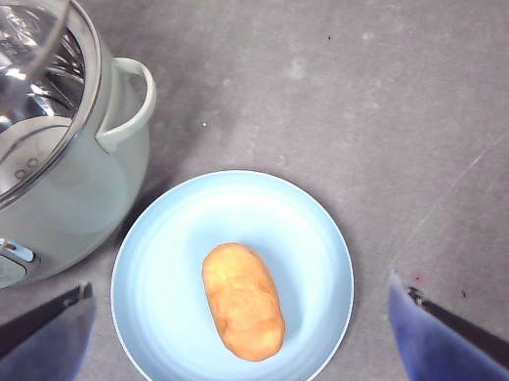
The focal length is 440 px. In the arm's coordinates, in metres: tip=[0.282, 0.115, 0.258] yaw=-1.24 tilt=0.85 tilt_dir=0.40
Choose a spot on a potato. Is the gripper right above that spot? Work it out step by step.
Potato: at (241, 294)
Spot straight below the gripper: (264, 380)
Offset right in the picture ≈ -0.014 m
Offset up in the picture ≈ 0.054 m
Picture right, in the arm's axes = (cos(yaw), sin(yaw)) = (cos(-1.24), sin(-1.24)) = (0.325, -0.946)
Picture up, in the arm's axes = (-sin(yaw), cos(yaw)) = (0.946, 0.325)
Move = offset right * picture right + offset up * picture up = -0.014 * (0.325, -0.946) + 0.054 * (0.946, 0.325) = (0.047, 0.031) m
Target = tip + move = (0.282, 0.115) + (0.047, 0.031) = (0.329, 0.146) m
Length of the move = sqrt(0.047^2 + 0.031^2) = 0.056 m
Lined up (within 0.02 m)? 0.056 >= 0.02, so no
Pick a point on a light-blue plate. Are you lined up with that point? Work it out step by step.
Light-blue plate: at (168, 335)
Spot straight below the gripper: (264, 380)
Offset right in the picture ≈ -0.079 m
Offset up in the picture ≈ 0.035 m
Picture right, in the arm's axes = (cos(yaw), sin(yaw)) = (cos(-1.24), sin(-1.24)) = (0.325, -0.946)
Picture up, in the arm's axes = (-sin(yaw), cos(yaw)) = (0.946, 0.325)
Move = offset right * picture right + offset up * picture up = -0.079 * (0.325, -0.946) + 0.035 * (0.946, 0.325) = (0.007, 0.086) m
Target = tip + move = (0.282, 0.115) + (0.007, 0.086) = (0.289, 0.201) m
Length of the move = sqrt(0.007^2 + 0.086^2) = 0.086 m
Lined up (within 0.02 m)? 0.086 >= 0.02, so no
